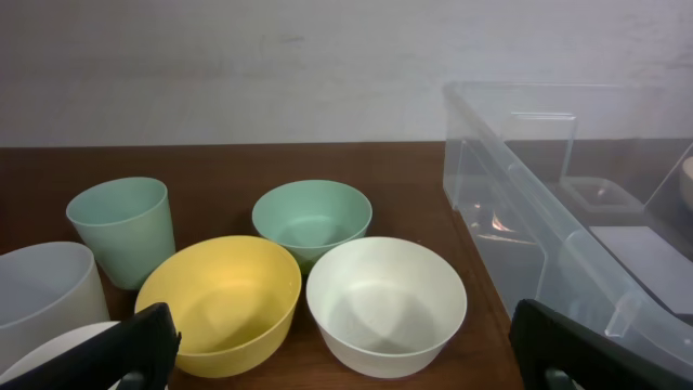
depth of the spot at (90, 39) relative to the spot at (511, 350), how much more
9.6 inches
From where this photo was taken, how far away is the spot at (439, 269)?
11.6 inches
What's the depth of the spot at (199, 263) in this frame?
12.1 inches
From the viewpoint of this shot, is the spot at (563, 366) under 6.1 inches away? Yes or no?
Yes
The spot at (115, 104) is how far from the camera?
22.5 inches
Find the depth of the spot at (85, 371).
2.5 inches
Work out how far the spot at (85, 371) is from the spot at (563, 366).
3.7 inches
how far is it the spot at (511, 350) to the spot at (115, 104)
25.5 inches
